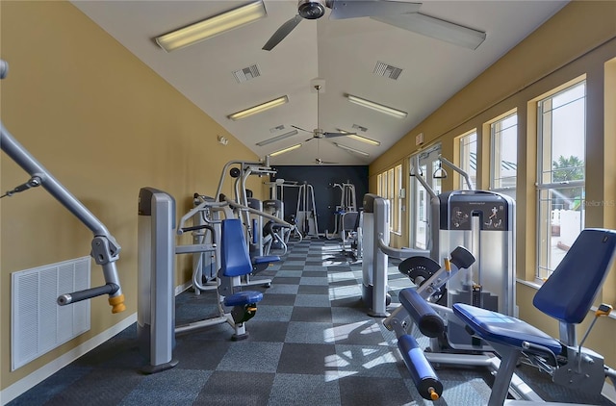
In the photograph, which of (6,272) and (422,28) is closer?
(6,272)

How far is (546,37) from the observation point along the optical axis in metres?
2.53

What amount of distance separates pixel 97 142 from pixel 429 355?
3.25 metres

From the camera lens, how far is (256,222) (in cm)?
539

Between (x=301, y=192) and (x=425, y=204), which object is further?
(x=301, y=192)

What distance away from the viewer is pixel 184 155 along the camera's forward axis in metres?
4.33

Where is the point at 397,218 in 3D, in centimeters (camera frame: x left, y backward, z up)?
(-239, -808, -43)

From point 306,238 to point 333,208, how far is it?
70.0 inches

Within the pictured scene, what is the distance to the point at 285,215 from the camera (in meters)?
11.6

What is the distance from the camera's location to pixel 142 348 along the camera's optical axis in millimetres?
2332

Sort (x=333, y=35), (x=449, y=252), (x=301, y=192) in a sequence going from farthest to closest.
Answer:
(x=301, y=192)
(x=333, y=35)
(x=449, y=252)

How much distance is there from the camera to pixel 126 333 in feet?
9.45

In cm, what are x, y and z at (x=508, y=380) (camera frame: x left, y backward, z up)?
(-102, -154, -91)

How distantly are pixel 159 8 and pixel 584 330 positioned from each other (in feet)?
13.7

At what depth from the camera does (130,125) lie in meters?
3.07

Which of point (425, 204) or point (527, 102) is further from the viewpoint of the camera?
point (425, 204)

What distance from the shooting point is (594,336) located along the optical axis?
209 cm

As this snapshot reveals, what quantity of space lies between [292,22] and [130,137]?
77.3 inches

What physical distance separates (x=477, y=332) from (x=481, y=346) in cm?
98

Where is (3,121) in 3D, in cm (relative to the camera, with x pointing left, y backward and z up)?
(189, -187, 50)

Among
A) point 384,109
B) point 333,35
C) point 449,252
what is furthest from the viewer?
point 384,109

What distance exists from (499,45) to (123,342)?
14.7 feet

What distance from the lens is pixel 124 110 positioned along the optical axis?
2969mm
